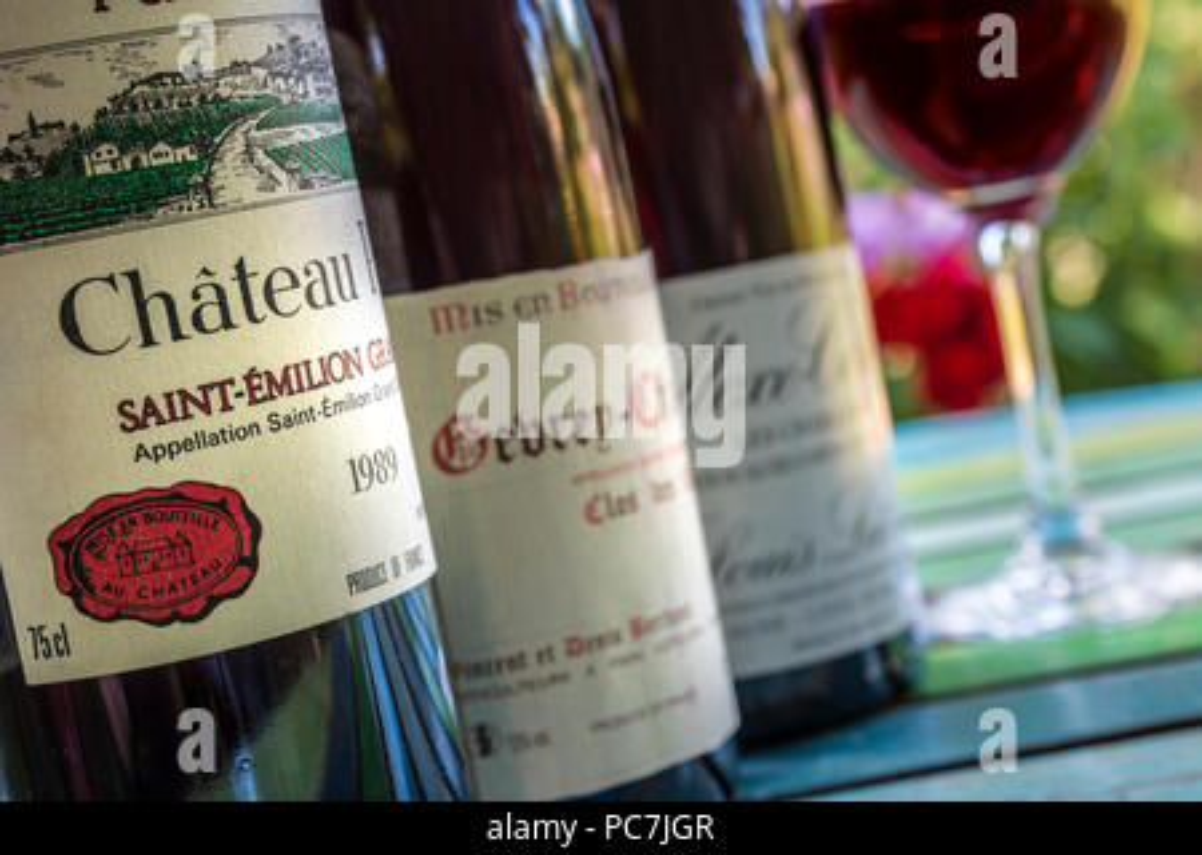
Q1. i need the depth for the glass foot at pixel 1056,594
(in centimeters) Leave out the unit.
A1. 67.0

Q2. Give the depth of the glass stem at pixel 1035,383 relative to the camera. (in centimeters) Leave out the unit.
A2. 69.2

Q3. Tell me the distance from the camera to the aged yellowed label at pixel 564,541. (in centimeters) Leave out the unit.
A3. 55.6

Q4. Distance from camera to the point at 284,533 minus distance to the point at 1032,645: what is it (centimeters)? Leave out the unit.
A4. -13.5

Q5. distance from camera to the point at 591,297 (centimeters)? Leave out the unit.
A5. 56.3

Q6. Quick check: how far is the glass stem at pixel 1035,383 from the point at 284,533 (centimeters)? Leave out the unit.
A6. 24.0

